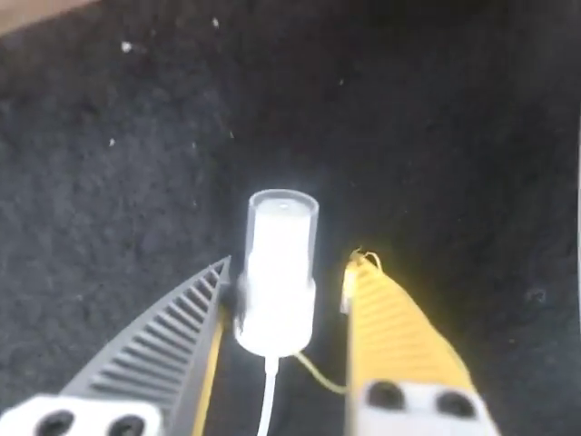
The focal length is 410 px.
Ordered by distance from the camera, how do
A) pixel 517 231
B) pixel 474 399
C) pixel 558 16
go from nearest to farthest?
pixel 474 399
pixel 558 16
pixel 517 231

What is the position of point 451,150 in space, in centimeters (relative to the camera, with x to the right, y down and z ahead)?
(4.7, -1.7, 11.4)

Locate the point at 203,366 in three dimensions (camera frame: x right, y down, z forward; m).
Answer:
(-0.018, 0.037, 0.098)

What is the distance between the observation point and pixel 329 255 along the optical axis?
0.129 metres

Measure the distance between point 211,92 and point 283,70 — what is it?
0.019 meters

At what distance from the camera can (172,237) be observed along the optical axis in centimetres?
12.6

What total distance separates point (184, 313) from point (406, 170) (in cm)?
7.2

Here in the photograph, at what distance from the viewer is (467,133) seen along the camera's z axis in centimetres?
11.2

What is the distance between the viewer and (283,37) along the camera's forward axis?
0.335 feet

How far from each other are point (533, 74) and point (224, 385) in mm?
140

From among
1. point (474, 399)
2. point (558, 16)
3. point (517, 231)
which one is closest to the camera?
point (474, 399)

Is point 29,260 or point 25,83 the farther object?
point 29,260

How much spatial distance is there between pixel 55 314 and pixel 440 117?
13.5 centimetres

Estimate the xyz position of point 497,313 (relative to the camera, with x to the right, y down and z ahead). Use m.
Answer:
(0.072, 0.034, 0.139)

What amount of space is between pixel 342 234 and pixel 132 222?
0.064 metres

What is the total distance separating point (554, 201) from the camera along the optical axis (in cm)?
12.1

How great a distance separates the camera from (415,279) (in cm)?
13.3

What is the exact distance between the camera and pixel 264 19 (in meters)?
0.100

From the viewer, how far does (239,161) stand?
11.6 centimetres

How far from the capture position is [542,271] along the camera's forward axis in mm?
131

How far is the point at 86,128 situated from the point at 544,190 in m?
0.130

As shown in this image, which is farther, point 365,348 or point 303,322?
point 303,322

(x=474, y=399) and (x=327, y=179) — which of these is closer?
(x=474, y=399)
